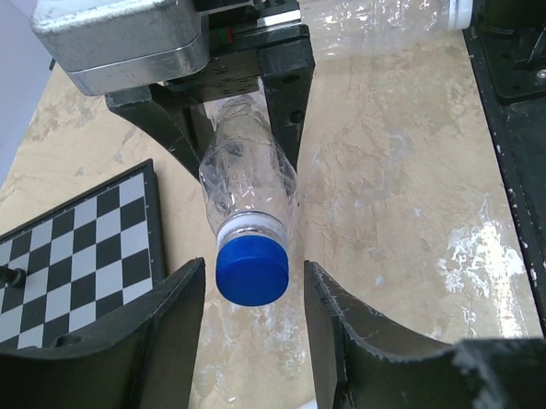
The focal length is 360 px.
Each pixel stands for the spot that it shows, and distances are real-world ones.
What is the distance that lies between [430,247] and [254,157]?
7.82 inches

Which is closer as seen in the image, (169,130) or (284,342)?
(169,130)

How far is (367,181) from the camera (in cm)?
34.9

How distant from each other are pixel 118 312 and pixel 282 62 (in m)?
0.111

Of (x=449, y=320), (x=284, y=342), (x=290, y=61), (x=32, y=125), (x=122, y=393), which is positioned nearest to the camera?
(x=122, y=393)

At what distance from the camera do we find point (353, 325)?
0.272 feet

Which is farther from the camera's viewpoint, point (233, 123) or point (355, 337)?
point (233, 123)

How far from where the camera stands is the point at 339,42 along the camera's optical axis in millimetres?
413

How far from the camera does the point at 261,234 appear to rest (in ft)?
0.475

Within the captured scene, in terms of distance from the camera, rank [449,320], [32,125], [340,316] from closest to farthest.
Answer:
[340,316] < [449,320] < [32,125]

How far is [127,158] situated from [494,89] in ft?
1.457

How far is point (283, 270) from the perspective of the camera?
138mm

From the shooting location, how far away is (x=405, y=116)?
1.204 feet

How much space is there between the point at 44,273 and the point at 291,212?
38.9 cm

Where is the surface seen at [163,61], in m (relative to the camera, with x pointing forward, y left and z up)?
(0.103, 0.031, 0.041)

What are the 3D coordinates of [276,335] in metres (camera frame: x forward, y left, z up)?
(0.314, -0.003, -0.115)

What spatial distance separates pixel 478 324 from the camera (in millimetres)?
263

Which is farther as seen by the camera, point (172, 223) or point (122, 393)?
point (172, 223)

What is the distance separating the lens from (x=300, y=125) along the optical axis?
0.190 m

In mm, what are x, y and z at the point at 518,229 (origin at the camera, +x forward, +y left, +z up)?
(280, -194, -20)

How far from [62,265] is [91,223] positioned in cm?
5.8

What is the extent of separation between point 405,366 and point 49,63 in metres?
0.918

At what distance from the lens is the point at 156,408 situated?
8.7cm
